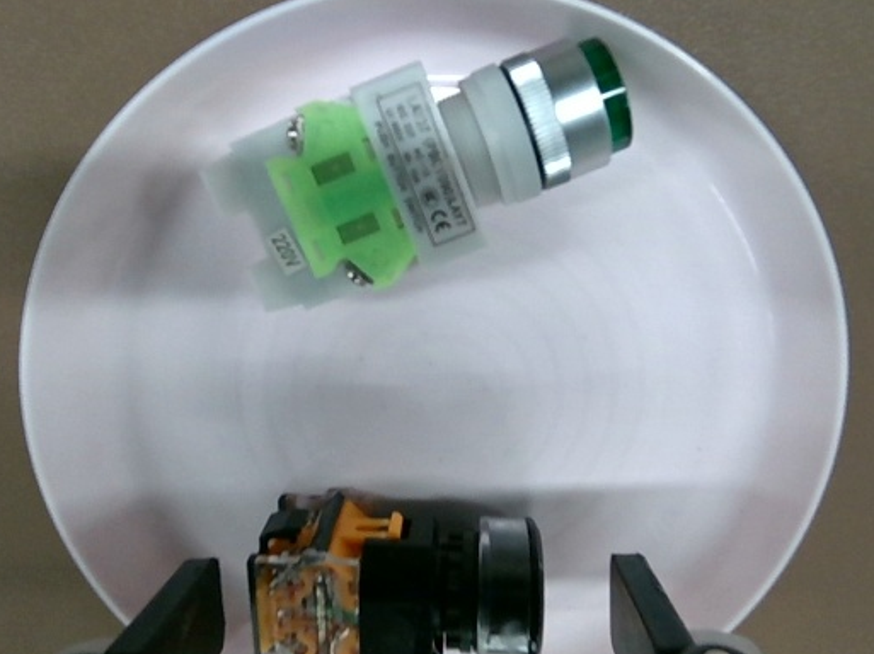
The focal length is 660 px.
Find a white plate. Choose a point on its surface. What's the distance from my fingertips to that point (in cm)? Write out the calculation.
Where the fingertips would meet: at (415, 567), depth ≈ 16.4 cm
White plate: at (619, 375), depth ≈ 16.5 cm
Ahead = object depth - fingertip depth = 16.5 - 16.4 = 0.1 cm
Right of the fingertips ≈ 5.1 cm
Down from the fingertips ≈ -4.8 cm
Straight-line distance = √(ahead² + right² + down²) = √(0.1² + 5.1² + (-4.8)²) = 7.0 cm
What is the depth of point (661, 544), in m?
0.18
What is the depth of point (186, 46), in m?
0.14
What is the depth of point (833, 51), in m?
0.15
